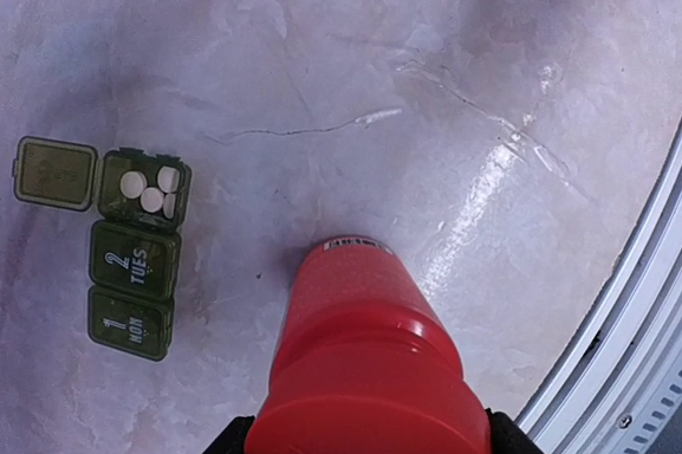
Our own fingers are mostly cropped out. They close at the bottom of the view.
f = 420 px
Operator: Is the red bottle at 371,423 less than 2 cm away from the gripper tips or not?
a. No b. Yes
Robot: a
